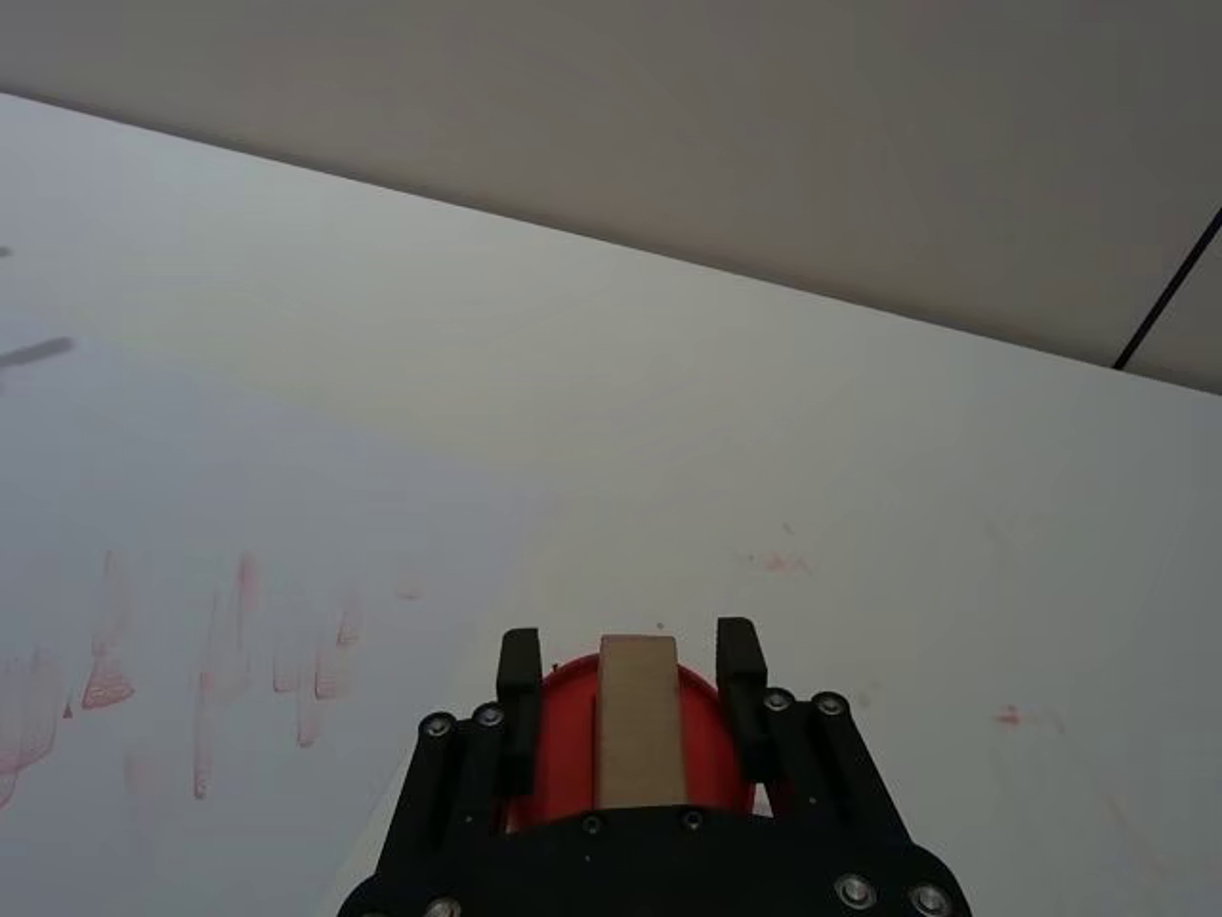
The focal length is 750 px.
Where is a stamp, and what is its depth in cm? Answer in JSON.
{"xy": [642, 711], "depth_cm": 14.4}
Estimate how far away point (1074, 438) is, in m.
0.318
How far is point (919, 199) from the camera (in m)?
0.342
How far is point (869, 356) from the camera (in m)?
0.345
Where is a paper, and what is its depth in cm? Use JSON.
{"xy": [289, 478], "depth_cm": 25.9}
